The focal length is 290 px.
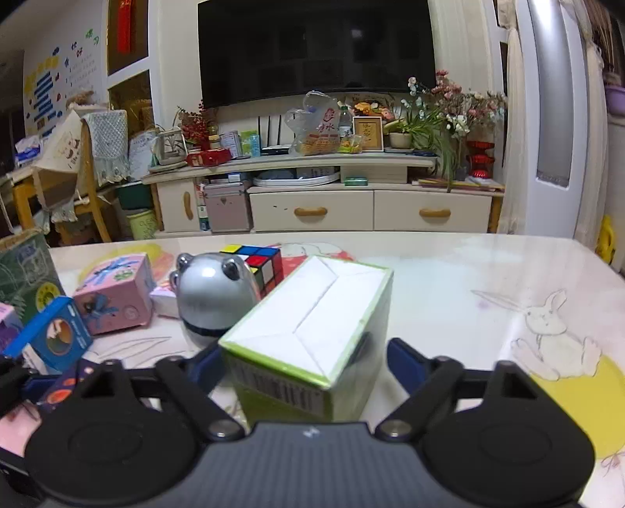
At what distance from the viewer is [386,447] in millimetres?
48

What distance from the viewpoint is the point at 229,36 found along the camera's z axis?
42.70 inches

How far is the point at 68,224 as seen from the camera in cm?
127.7

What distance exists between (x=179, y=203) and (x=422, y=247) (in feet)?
3.980

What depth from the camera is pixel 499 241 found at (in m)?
0.320

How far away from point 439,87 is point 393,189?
551mm

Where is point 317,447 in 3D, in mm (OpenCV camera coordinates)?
(1, 39, 49)

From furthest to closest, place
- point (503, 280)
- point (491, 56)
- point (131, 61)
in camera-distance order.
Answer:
point (131, 61), point (491, 56), point (503, 280)

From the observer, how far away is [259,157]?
1236 millimetres

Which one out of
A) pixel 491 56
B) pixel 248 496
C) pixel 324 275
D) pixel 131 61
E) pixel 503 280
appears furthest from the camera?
pixel 131 61

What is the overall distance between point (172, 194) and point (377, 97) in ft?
3.412

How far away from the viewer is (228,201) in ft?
3.867

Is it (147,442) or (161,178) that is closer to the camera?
(147,442)

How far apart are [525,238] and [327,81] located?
113.0cm

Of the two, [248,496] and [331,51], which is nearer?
[248,496]

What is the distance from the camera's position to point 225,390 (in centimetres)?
14.9

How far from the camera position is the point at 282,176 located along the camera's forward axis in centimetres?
120.0

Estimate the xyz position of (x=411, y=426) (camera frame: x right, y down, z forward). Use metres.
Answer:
(0.023, 0.039, 0.055)

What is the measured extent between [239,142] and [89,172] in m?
0.778

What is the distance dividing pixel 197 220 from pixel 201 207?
0.228ft

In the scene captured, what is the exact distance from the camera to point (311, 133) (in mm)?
1079

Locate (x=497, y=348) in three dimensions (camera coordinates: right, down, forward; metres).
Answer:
(0.131, 0.064, 0.168)

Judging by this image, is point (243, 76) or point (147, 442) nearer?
point (147, 442)
